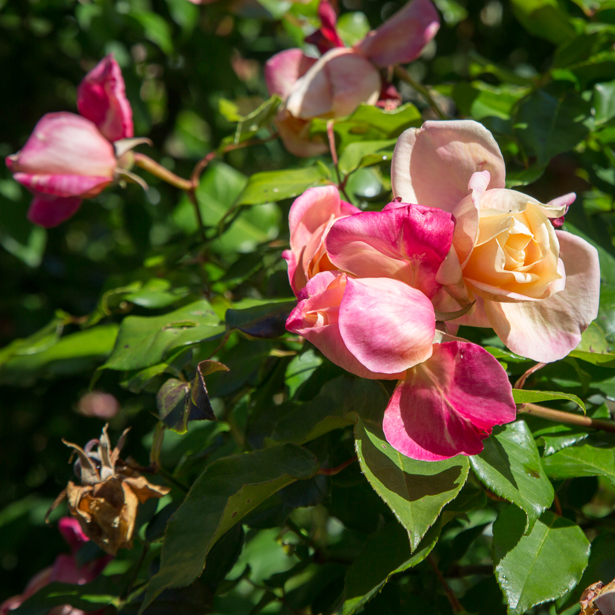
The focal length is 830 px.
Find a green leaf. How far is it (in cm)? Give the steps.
Location: (223, 508)
Edge pixels: (139, 611), (292, 444)
Size in pixels = √((292 − 139)² + (611 − 444)²) = 226 px
Real size ≈ 7.2 cm
Depth = focal length × real size ÷ size in pixels = 830 × 7.2 ÷ 226 = 26.4 cm
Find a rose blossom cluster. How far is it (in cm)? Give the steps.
Location: (438, 275)
Edge pixels: (428, 123), (452, 455)
Size in pixels = √((452 − 428)² + (455 − 123)²) = 333 px
Real size ≈ 9.7 cm
Depth = focal length × real size ÷ size in pixels = 830 × 9.7 ÷ 333 = 24.2 cm
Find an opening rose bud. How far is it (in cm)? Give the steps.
Location: (500, 242)
Edge pixels: (419, 129), (574, 347)
Size in pixels = √((574 − 419)² + (347 − 129)²) = 267 px
Real size ≈ 8.0 cm
Depth = focal length × real size ÷ size in pixels = 830 × 8.0 ÷ 267 = 24.9 cm
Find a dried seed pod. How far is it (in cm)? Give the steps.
Location: (107, 494)
Edge pixels: (103, 427), (117, 551)
Size in pixels = √((117 − 103)² + (551 − 427)²) = 125 px
Real size ≈ 4.4 cm
Depth = focal length × real size ÷ size in pixels = 830 × 4.4 ÷ 125 = 29.2 cm
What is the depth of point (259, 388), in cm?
34.0
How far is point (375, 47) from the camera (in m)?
0.382
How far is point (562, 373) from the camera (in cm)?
30.2
